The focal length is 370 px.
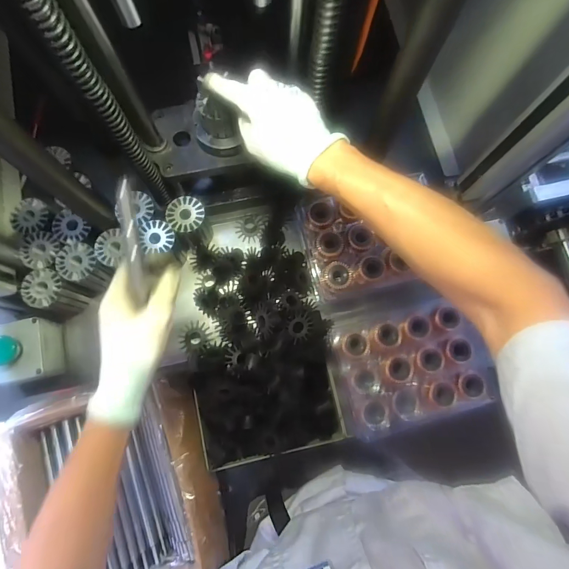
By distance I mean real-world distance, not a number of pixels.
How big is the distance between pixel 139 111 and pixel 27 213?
0.235 metres

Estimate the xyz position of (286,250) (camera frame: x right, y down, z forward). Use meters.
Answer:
(0.003, -0.052, 0.568)

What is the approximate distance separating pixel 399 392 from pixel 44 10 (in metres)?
0.553

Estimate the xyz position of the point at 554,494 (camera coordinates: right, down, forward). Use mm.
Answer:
(170, 132, 235)

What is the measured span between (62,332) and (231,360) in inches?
10.82

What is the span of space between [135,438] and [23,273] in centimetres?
30.8

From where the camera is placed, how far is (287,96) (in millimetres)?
378

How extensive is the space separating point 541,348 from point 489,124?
1.341ft

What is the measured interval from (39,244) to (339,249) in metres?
0.416

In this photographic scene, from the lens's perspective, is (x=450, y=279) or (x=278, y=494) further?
(x=278, y=494)

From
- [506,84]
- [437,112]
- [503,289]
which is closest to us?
[503,289]

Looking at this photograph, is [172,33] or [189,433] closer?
[189,433]

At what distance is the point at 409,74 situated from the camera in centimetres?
35.5

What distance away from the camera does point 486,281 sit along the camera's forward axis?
0.288 meters

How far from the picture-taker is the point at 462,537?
0.971 feet

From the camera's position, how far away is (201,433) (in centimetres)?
56.9

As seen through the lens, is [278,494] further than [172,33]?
No

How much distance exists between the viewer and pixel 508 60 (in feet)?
1.566

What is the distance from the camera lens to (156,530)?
58.1 cm

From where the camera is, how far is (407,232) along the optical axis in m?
0.324

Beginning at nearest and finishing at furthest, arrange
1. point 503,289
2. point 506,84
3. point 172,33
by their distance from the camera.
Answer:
point 503,289 → point 506,84 → point 172,33

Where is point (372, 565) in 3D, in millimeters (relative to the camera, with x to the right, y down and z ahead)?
(72, 230, 306)

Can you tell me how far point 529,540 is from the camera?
0.742ft
